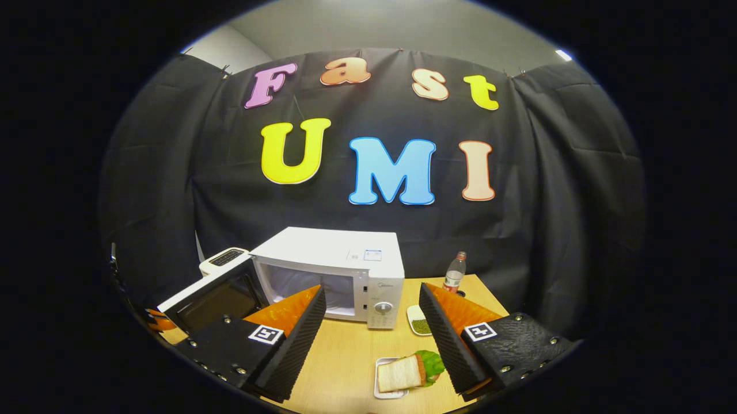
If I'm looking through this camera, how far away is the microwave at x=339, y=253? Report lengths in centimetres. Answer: 48.8cm
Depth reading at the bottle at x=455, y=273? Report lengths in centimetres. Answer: 55.3cm
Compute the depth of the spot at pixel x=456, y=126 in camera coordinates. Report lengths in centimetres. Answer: 67.7cm
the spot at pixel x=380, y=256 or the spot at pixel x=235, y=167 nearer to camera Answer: the spot at pixel x=380, y=256
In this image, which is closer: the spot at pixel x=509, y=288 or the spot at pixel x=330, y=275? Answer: the spot at pixel x=330, y=275
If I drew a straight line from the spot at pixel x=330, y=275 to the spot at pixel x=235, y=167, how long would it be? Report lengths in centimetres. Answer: 70.0cm
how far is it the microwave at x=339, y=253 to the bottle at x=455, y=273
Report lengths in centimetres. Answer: 39.8cm
